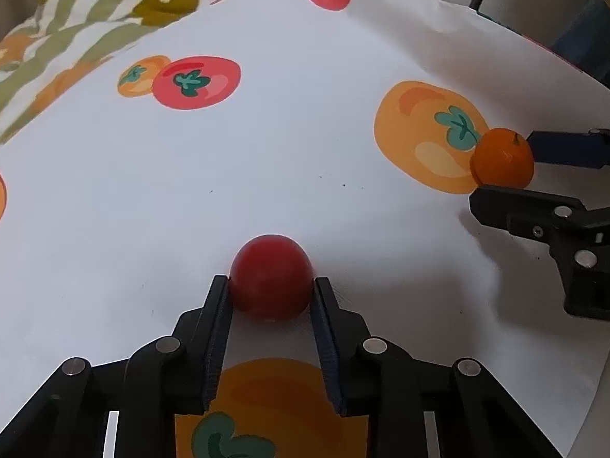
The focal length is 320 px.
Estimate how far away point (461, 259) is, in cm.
12.9
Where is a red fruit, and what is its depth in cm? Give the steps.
Location: (271, 276)
Edge pixels: (271, 234), (271, 320)
Size in pixels = 320 - 234 = 86 px
Actual size ~ 3.1 cm
Distance from the camera = focal length * actual size / size in pixels = 320 * 3.1 / 86 = 11.5 cm
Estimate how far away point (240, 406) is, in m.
0.104
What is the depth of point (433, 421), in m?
0.095
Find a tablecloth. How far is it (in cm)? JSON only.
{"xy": [222, 178], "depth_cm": 15.6}
